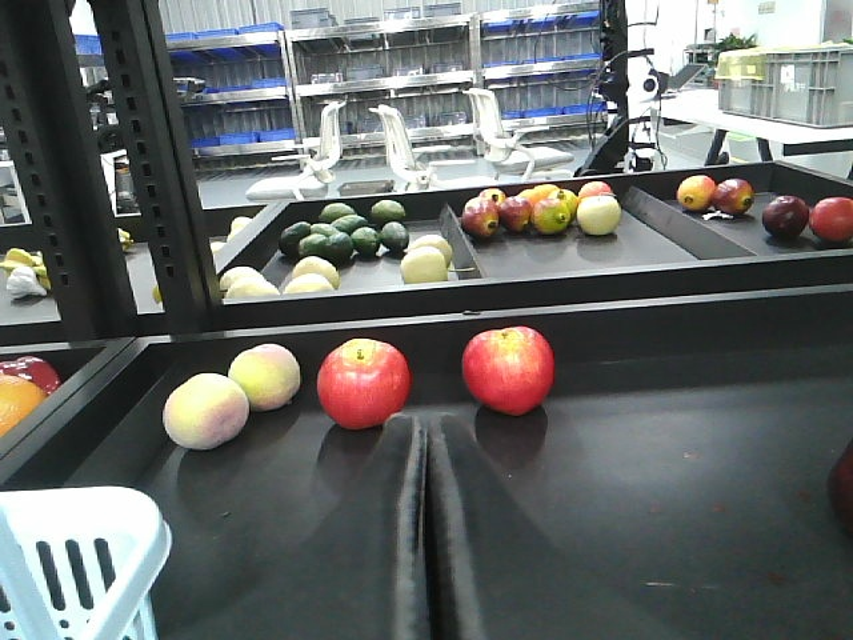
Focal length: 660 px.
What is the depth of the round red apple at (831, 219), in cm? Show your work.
Real size ≈ 7.7 cm
Edge pixels: (831, 198), (831, 242)
Apparent size = 242 - 198 = 44 px
Depth = focal length × real size / apparent size = 660 × 7.7 / 44 = 115.5 cm
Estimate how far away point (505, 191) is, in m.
1.547
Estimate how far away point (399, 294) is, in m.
0.900
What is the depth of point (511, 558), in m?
0.073
